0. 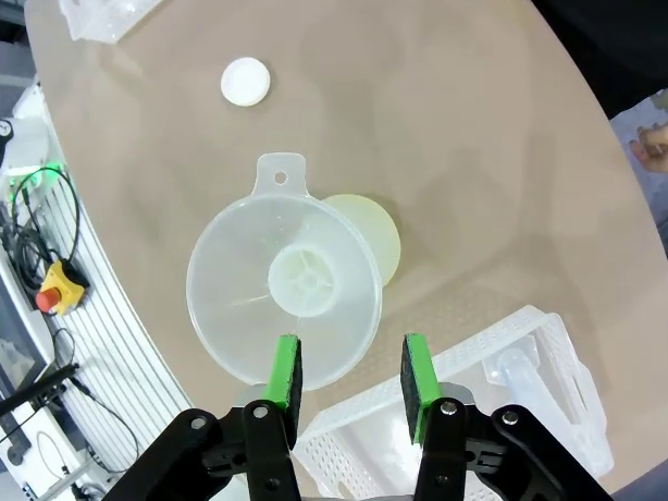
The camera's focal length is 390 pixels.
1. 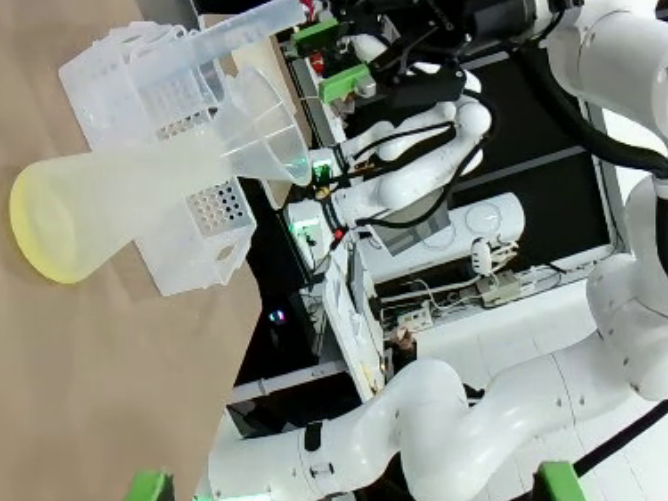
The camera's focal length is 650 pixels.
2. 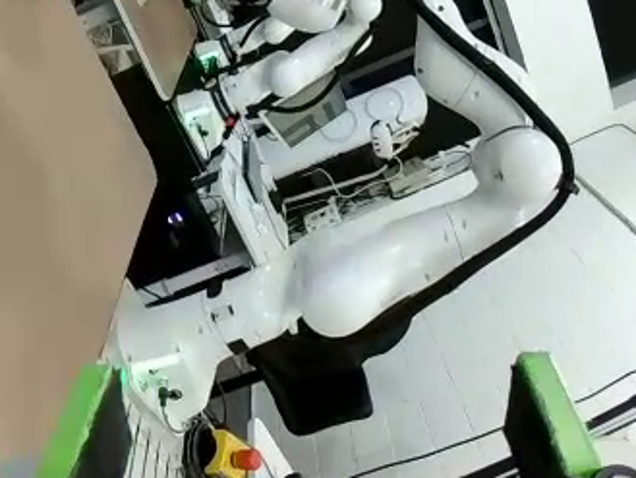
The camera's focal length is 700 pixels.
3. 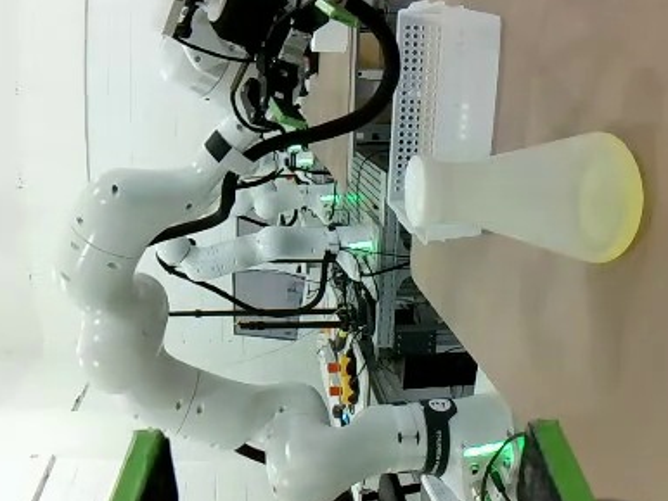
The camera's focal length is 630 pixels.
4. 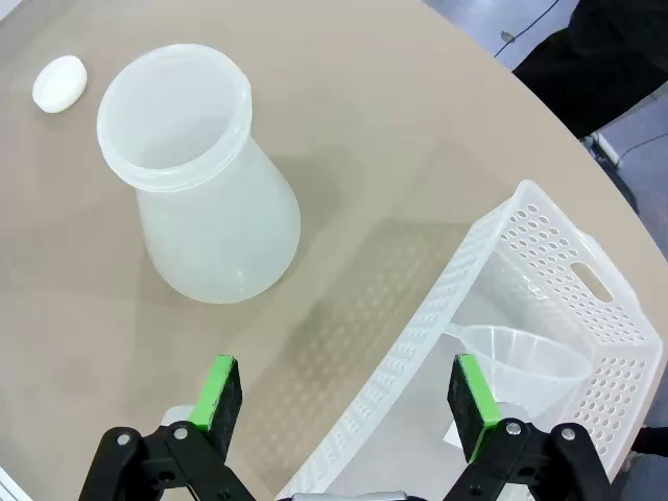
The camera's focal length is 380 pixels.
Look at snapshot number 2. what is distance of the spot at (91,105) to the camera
Roughly 94.6 cm
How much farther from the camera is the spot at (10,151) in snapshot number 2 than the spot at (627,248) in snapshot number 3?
20.2 cm
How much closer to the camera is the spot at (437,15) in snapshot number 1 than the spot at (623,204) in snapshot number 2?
357.6 cm
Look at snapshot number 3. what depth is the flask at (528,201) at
Roughly 58.6 cm
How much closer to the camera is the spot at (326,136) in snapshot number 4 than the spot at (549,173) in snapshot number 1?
455.0 cm
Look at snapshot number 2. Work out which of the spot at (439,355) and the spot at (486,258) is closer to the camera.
The spot at (486,258)
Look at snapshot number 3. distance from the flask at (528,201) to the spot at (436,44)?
Roughly 25.0 cm
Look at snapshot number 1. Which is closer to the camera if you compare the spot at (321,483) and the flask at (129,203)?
The flask at (129,203)
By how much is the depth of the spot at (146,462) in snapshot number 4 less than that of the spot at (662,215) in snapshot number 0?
96.1 cm
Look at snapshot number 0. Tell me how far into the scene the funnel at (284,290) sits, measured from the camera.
Roughly 24.2 cm
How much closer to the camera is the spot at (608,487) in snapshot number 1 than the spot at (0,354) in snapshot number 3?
140.9 cm
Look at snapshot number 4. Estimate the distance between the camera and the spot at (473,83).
Roughly 31.6 cm
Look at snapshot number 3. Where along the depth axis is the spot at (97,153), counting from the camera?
Roughly 424.4 cm
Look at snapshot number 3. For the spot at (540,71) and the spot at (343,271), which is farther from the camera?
The spot at (343,271)
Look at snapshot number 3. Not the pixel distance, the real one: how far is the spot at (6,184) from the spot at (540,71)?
Roughly 436.3 cm
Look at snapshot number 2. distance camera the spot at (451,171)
Roughly 525.6 cm
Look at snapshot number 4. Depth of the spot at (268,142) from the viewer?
Roughly 27.3 cm
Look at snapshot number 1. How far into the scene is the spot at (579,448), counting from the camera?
Roughly 327.4 cm
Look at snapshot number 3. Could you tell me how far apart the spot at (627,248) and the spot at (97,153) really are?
Roughly 430.2 cm
